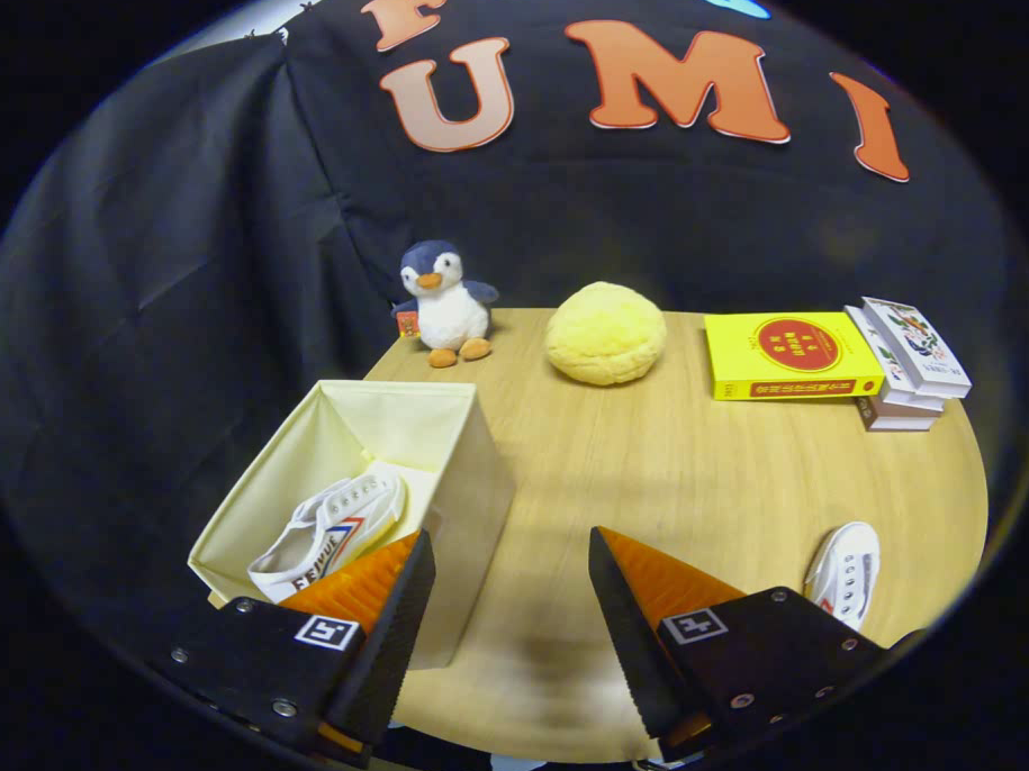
Does the yellow fluffy ball at (606, 333) surpass 4 inches in width? -> yes
Which is farther away in this picture, the penguin plush at (447, 302) or the yellow fluffy ball at (606, 333)? -> the penguin plush
what is distance between the yellow book at (793, 355) and the cream fabric storage box at (461, 473)
Roughly is fine. Write numbers in words. -> eighteen inches
How far is the yellow book at (793, 355) from me, looking through this camera? Roughly is fine. Write numbers in words. -> fifteen inches
